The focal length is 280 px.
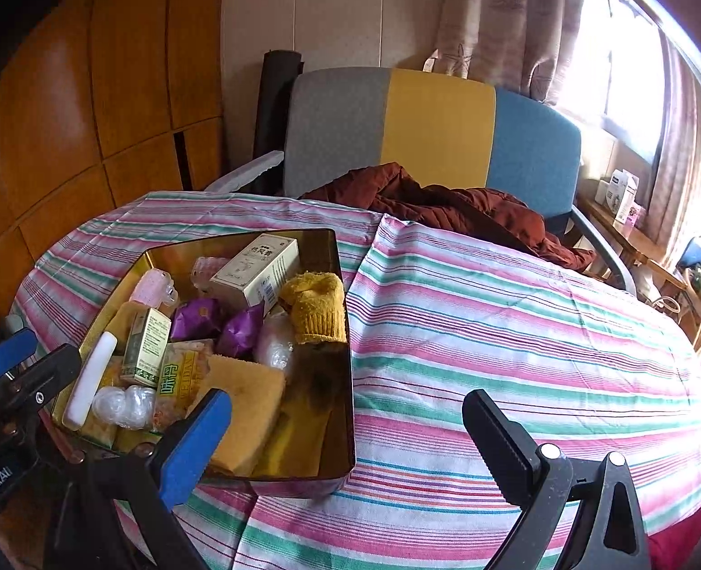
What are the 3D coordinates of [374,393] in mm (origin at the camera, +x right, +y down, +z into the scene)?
(21, 93, 225)

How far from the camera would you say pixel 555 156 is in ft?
2.393

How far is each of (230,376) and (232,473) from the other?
0.068 m

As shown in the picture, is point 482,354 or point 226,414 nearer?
point 226,414

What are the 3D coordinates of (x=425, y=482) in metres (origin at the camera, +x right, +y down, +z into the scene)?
(0.056, 0.144, 0.162)

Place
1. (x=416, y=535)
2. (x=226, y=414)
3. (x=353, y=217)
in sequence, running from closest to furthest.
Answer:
(x=226, y=414), (x=416, y=535), (x=353, y=217)

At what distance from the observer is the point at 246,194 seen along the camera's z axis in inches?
22.64

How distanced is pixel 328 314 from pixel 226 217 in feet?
1.294

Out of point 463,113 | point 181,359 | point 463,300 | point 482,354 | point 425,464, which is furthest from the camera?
point 463,113

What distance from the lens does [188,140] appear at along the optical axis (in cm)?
98.8

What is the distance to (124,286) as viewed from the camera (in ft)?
0.877

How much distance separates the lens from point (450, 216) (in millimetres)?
549

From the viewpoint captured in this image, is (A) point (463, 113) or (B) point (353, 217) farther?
(A) point (463, 113)

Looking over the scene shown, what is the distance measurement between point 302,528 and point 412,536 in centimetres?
7.7

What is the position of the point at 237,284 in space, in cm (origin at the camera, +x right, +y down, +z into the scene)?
(-11.0, -0.2, 25.6)

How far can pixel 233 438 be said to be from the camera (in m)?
0.138

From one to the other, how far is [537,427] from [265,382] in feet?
0.819

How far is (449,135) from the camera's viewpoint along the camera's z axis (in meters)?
0.817

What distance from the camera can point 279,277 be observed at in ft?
0.989

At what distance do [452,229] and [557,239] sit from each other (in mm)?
356

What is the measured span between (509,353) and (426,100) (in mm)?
892

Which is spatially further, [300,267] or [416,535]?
[300,267]

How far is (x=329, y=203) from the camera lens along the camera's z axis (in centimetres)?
59.9
